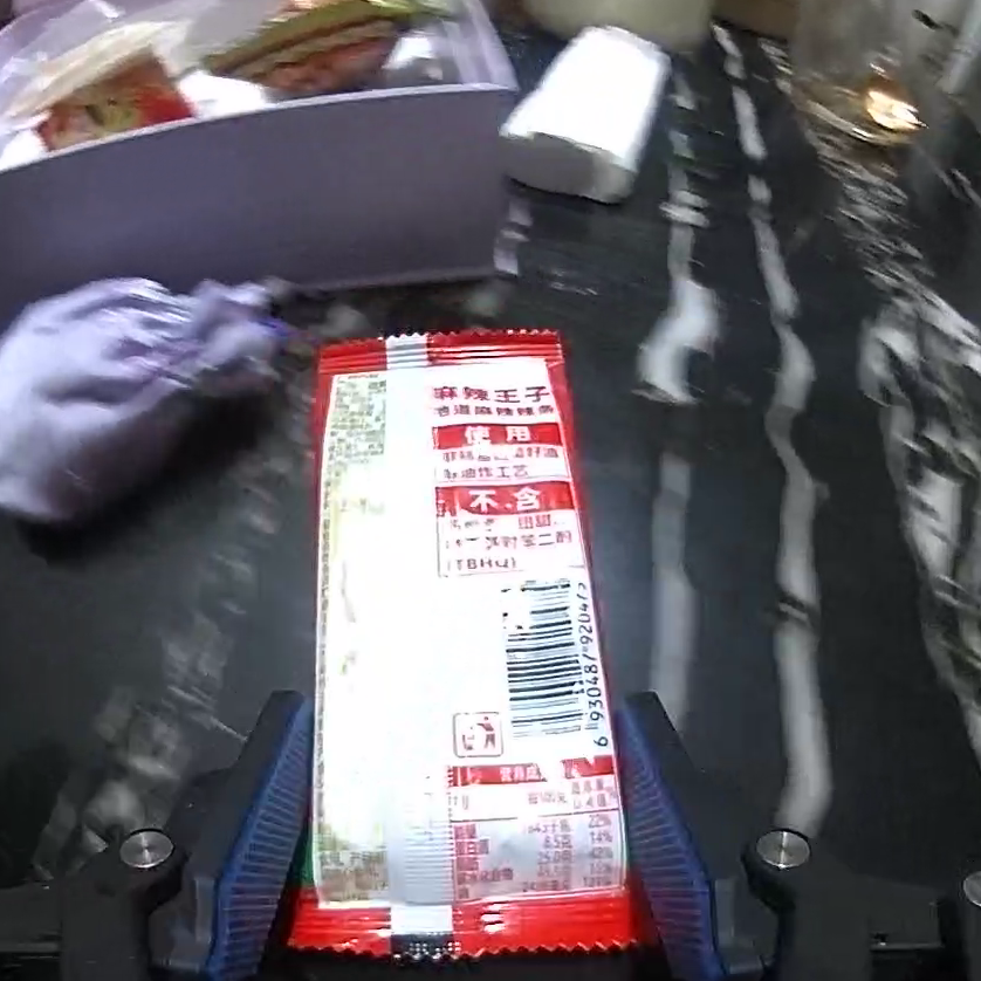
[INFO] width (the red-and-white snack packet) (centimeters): 4.8
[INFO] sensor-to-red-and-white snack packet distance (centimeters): 10.5
